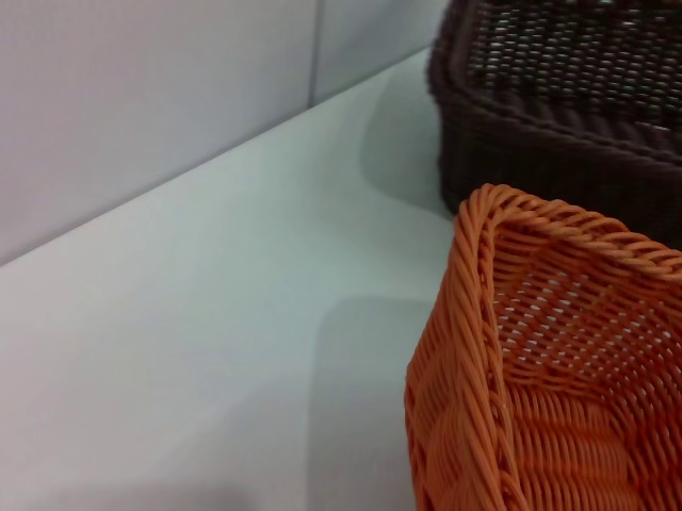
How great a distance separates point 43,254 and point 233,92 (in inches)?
5.89

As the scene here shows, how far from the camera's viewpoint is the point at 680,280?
0.284 m

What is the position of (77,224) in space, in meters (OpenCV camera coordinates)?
(-0.153, -0.020, 0.391)

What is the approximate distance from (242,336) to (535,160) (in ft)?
0.631

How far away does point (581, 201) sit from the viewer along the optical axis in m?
0.383

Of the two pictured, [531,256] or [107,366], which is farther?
[107,366]

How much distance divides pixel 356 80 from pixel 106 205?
0.721 feet

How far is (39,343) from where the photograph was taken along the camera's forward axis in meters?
0.361

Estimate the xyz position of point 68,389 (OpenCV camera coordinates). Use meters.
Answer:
(-0.140, 0.069, 0.347)

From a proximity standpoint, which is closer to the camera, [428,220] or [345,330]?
[345,330]

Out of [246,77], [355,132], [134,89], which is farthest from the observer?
[355,132]

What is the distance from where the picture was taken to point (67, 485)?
0.318 metres

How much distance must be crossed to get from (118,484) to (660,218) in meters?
0.326

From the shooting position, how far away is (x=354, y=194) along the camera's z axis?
17.34 inches

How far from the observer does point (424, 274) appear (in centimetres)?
40.5

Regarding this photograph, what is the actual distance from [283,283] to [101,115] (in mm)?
138

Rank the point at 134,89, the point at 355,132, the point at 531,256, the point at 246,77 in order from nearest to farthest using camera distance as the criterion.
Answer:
the point at 531,256 < the point at 134,89 < the point at 246,77 < the point at 355,132

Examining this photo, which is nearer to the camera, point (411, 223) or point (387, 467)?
point (387, 467)

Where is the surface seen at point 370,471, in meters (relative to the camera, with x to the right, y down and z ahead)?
(0.018, 0.107, 0.327)

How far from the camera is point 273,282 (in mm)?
392

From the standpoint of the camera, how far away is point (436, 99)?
36.1cm

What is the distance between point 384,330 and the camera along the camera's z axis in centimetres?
37.7

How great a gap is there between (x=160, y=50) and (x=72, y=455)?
211mm
